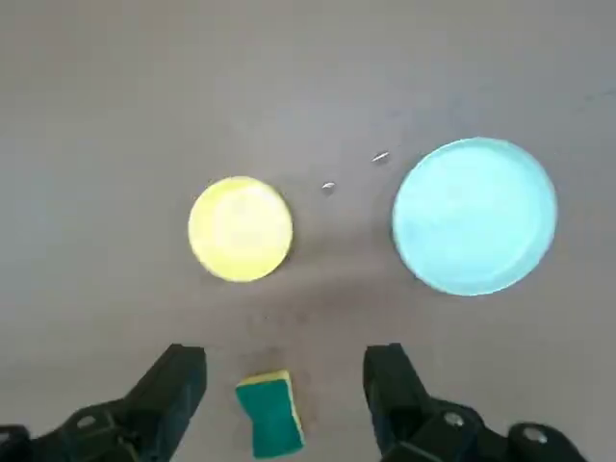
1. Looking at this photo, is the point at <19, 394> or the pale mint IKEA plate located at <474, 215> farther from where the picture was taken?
The farther one is the point at <19, 394>.
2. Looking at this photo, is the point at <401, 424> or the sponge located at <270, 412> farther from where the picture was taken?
The farther one is the sponge located at <270, 412>.
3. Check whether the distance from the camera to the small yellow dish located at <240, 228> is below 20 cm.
Nope.
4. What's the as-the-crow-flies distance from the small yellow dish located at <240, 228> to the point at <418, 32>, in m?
About 0.311 m.
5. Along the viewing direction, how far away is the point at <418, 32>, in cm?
Somewhere near 42.5 cm.
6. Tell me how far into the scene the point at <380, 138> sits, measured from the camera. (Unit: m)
The point at <380, 138> sits about 0.445 m away.
